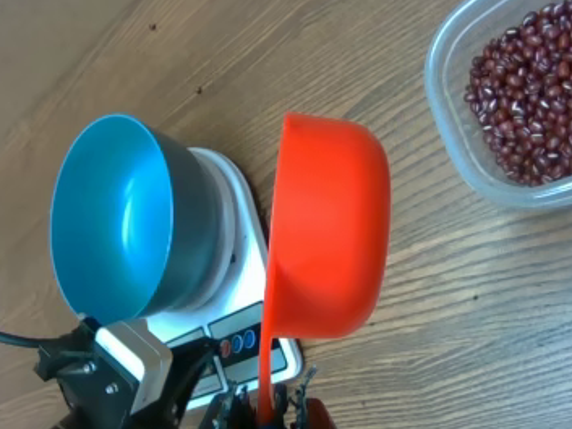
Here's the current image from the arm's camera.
From where this photo was taken, how far away is the point at (122, 50)? (Unit: centimeters) Number only. Answer: 59.4
For this image, determine the depth of the point at (292, 54). (Unit: centimeters) Number only. Answer: 43.9
Which is closer to where the photo was taken from, the point at (128, 104) or the point at (132, 128)? Answer: point at (132, 128)
